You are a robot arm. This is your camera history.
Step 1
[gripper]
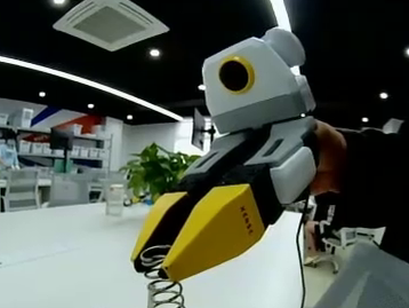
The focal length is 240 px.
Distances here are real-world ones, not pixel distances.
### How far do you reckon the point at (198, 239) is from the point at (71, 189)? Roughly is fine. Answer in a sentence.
The direct distance between the point at (198, 239) and the point at (71, 189) works out to 330 cm.

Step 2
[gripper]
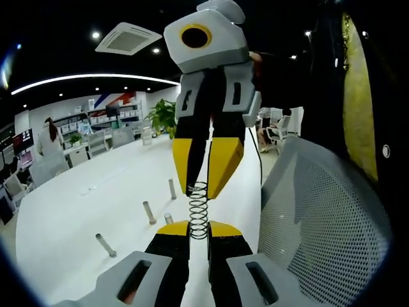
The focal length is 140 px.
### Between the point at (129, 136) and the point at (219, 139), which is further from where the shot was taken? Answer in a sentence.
Measured from the camera, the farther of the point at (219, 139) and the point at (129, 136) is the point at (129, 136).

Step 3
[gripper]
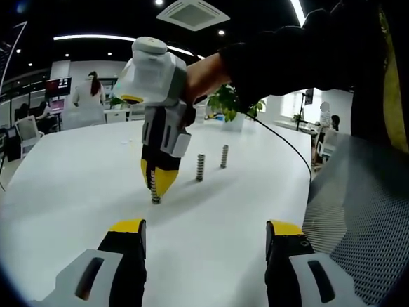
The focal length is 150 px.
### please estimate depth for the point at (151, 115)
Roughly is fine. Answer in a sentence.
From where the picture was taken, the point at (151, 115) is about 20 cm away.

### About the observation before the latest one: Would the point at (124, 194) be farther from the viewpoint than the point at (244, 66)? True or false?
True.

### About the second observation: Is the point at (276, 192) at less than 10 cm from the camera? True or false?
False.

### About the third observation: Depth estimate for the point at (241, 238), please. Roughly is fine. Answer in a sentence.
The distance from the camera to the point at (241, 238) is 17 cm.

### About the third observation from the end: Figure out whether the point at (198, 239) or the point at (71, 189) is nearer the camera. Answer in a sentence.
Comparing how far the point at (71, 189) and the point at (198, 239) are from the camera, the nearer is the point at (198, 239).

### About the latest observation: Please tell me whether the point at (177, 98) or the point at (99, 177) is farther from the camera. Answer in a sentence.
Depth comparison of the point at (177, 98) and the point at (99, 177): the farther is the point at (99, 177).

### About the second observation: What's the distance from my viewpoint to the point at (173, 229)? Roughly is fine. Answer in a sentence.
From the look of it, the point at (173, 229) is 9 cm from the camera.

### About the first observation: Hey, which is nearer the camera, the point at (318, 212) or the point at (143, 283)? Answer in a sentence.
Looking at the point at (318, 212) and the point at (143, 283), what sits nearer the lens is the point at (143, 283).

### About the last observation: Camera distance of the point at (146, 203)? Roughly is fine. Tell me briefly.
The point at (146, 203) sits 22 cm from the camera.

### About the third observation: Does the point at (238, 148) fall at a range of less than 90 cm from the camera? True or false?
True.

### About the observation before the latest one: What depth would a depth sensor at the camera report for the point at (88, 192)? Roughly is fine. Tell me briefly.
The point at (88, 192) sits 38 cm from the camera.

